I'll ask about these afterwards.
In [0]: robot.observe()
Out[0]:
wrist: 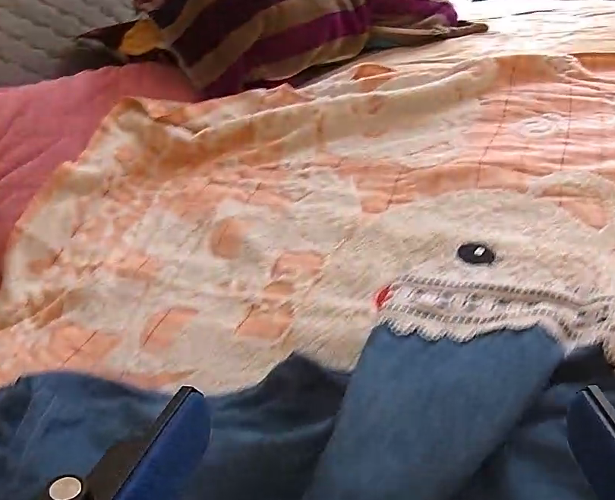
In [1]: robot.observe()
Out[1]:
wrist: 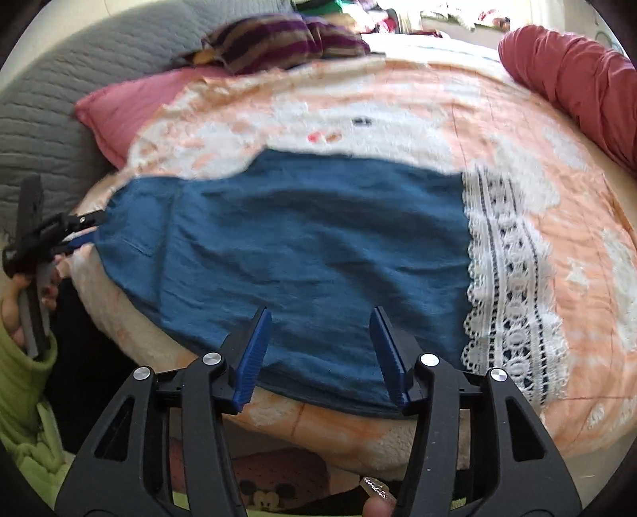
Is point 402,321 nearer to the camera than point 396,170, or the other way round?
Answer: Point 402,321
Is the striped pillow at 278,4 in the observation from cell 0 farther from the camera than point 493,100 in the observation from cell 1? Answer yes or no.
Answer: Yes
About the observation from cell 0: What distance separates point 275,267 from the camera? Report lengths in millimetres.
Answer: About 408 millimetres
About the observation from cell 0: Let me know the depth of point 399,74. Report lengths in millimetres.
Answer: About 618 millimetres
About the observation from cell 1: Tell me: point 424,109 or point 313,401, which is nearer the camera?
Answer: Point 313,401
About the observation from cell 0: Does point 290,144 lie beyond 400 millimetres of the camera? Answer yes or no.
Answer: Yes
